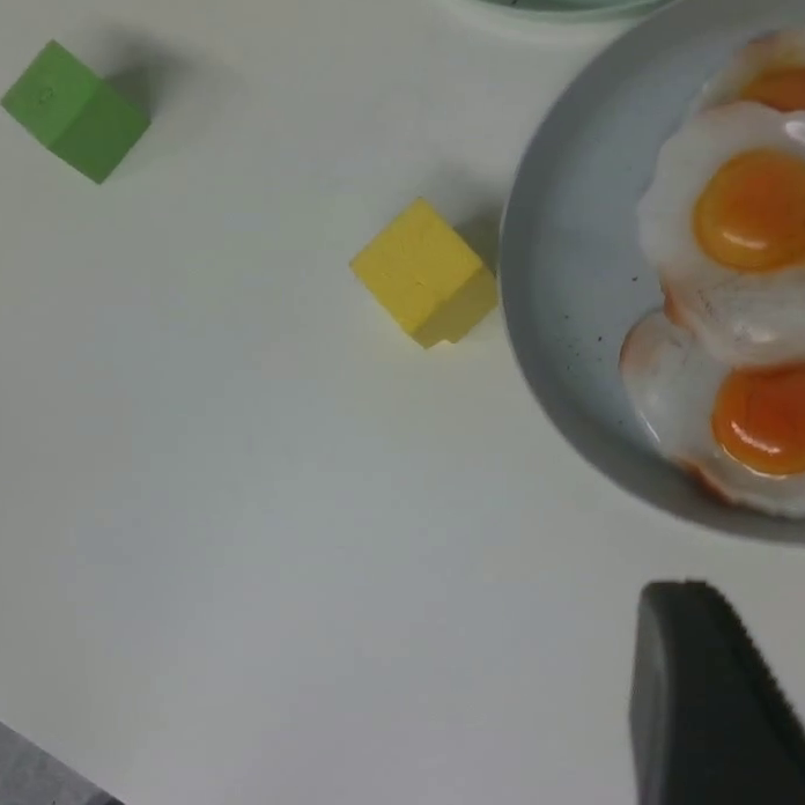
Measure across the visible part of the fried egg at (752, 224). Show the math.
Actual size ~ 8.4 cm
Edge pixels: (747, 366), (758, 105)
Size in the image = sqrt((758 - 747)**2 + (366 - 105)**2) = 261 px
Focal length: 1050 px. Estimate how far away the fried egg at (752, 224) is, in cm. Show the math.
Distance = focal length * actual size / size in the image = 1050 * 8.4 / 261 = 33.8 cm
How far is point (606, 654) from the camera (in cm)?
33.4
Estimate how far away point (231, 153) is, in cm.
42.0
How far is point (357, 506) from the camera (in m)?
0.372
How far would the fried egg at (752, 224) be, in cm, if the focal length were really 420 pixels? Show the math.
Distance = focal length * actual size / size in the image = 420 * 8.4 / 261 = 13.5 cm
